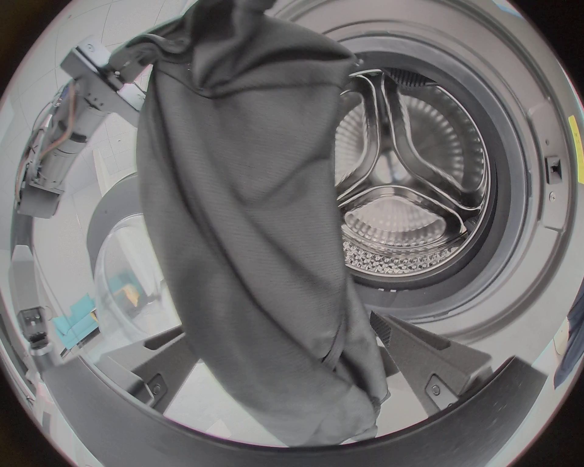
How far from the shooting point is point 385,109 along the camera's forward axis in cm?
27.6

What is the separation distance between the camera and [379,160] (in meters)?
0.330

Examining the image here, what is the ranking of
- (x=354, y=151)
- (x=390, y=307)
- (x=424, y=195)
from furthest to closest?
(x=354, y=151), (x=424, y=195), (x=390, y=307)

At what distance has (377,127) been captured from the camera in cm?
30.3

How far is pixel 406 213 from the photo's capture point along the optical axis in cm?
36.3

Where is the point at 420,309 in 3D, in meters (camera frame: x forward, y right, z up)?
(0.144, 0.151, -0.090)

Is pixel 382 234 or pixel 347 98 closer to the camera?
pixel 347 98

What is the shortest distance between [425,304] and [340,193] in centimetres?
37.9

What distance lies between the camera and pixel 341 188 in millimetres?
449

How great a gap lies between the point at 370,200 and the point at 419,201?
13.0cm

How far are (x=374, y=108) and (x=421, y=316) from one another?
42.8 centimetres

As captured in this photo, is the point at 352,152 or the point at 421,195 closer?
the point at 421,195

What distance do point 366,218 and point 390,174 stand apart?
15.4 cm

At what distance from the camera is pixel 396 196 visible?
35.4 cm

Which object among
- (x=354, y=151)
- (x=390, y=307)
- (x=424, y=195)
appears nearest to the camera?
(x=390, y=307)

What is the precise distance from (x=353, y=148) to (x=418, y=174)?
17.5 cm

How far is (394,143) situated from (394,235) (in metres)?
0.247

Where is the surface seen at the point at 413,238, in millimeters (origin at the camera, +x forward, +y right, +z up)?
(368, 333, -14)

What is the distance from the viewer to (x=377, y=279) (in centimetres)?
24.0

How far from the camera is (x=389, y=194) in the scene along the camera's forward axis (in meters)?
0.363

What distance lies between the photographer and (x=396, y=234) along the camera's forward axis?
402 millimetres

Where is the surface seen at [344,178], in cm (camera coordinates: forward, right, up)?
(42.9, 15.0, 15.6)
